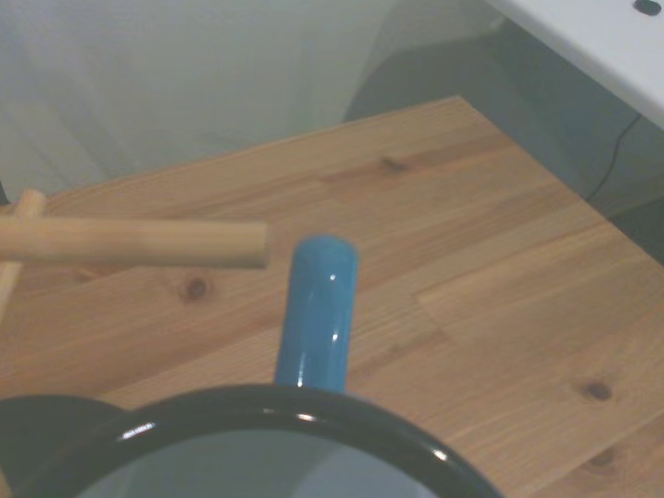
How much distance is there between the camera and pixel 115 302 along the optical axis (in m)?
0.392

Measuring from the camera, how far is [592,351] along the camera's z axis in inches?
16.36

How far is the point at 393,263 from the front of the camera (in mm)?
446

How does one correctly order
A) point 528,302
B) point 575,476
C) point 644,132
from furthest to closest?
point 644,132, point 528,302, point 575,476

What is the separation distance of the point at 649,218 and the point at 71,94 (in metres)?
1.513

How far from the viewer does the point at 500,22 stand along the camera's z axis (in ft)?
3.372

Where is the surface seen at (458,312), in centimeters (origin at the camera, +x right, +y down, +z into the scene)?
(8.0, 4.0, 42.3)

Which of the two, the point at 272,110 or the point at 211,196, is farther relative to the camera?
the point at 272,110

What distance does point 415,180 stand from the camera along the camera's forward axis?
1.682ft

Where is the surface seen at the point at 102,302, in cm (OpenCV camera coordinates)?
(-13.3, 3.1, 39.1)

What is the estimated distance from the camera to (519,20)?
73.1 centimetres

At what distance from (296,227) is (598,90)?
1.039 meters

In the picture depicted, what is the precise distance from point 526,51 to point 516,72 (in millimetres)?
38

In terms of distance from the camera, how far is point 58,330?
37.3 cm

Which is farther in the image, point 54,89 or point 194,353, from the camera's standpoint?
point 54,89

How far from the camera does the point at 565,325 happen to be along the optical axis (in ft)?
1.403

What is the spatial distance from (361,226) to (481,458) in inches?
7.10

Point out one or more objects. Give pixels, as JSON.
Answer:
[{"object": "blue handle", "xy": [318, 307]}]
